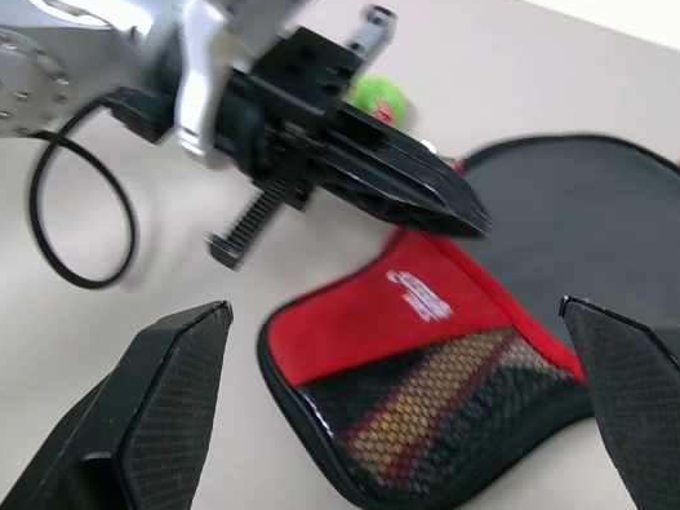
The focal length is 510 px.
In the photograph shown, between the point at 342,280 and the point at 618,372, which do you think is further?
the point at 342,280

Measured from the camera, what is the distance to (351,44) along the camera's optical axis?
0.215 meters

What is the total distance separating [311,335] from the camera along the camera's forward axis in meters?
0.237

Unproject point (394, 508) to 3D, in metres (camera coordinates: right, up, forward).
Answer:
(0.021, -0.098, 0.194)

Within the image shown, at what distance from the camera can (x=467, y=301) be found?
9.35 inches

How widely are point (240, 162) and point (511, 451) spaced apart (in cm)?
15.9

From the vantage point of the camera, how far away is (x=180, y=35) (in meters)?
0.200

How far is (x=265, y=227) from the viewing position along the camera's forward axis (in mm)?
212

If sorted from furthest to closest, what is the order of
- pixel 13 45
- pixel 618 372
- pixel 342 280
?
pixel 342 280, pixel 13 45, pixel 618 372

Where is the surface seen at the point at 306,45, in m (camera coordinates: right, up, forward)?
(-0.013, 0.081, 0.199)

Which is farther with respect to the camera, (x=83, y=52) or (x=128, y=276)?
(x=128, y=276)

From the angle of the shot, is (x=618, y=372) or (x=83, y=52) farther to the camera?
(x=83, y=52)

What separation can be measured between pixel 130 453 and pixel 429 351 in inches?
6.99

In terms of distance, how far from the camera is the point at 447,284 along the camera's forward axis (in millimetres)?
244

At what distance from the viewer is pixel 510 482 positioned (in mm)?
203

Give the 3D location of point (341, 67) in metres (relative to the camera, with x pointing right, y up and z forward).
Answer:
(0.000, 0.072, 0.198)

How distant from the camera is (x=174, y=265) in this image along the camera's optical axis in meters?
0.288

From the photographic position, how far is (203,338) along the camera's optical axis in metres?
0.088

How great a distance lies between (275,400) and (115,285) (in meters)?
0.121

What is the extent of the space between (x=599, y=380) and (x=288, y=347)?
0.526 feet

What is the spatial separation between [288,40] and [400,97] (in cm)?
15.0

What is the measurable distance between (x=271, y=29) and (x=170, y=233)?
0.150m

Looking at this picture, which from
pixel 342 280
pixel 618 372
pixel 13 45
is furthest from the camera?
pixel 342 280
